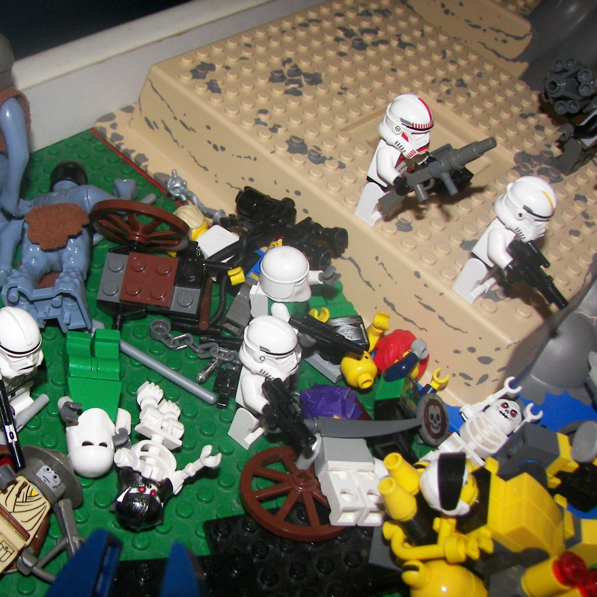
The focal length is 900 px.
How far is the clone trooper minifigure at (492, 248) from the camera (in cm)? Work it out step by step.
Opposite edges: (535, 176), (472, 303)
Real span: about 4.1 cm
Span in the image = sqrt((535 - 472)^2 + (303 - 176)^2) = 142 px
Depth = focal length * real span / span in the image = 900 * 4.1 / 142 = 26.0 cm
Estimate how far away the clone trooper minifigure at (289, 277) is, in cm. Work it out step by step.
Opposite edges: (250, 306), (339, 275)
Real span: about 3.0 cm
Span in the image = sqrt((339 - 250)^2 + (306 - 275)^2) = 94 px
Depth = focal length * real span / span in the image = 900 * 3.0 / 94 = 28.7 cm
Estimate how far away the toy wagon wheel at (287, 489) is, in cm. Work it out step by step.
Opposite edges: (267, 448), (318, 541)
Real span: about 2.9 cm
Span in the image = sqrt((318 - 267)^2 + (541 - 448)^2) = 106 px
Depth = focal length * real span / span in the image = 900 * 2.9 / 106 = 24.6 cm
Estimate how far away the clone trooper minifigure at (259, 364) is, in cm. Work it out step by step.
Opposite edges: (274, 303), (256, 440)
Real span: about 3.9 cm
Span in the image = sqrt((274 - 256)^2 + (440 - 303)^2) = 138 px
Depth = focal length * real span / span in the image = 900 * 3.9 / 138 = 25.4 cm
